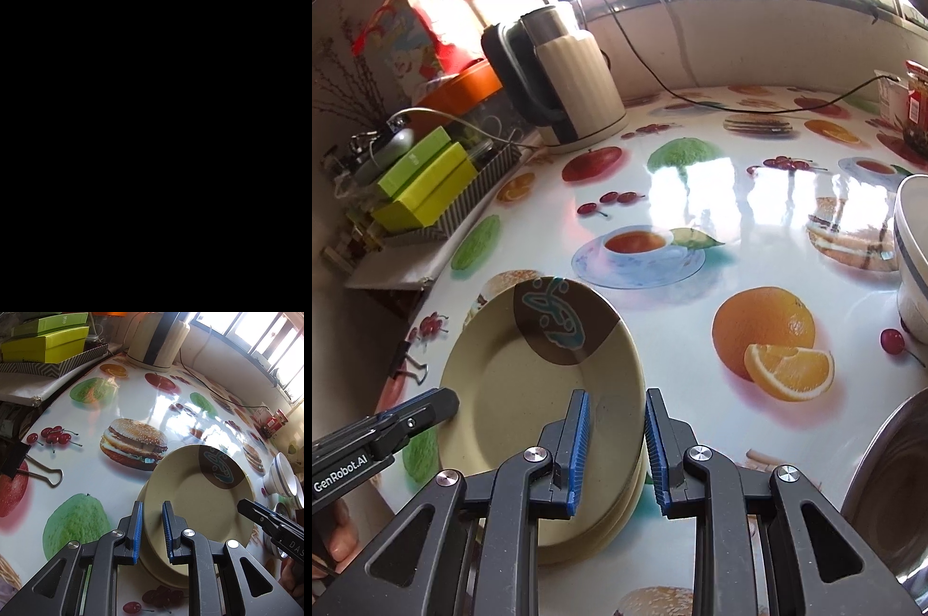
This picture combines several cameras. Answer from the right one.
> whats closer to the camera the spot at 581,176 or the spot at 669,254
The spot at 669,254
> whats closer to the camera the cream kettle at 565,75 or the spot at 788,402
The spot at 788,402
> whats closer to the camera the spot at 431,363 or the spot at 536,83
The spot at 431,363
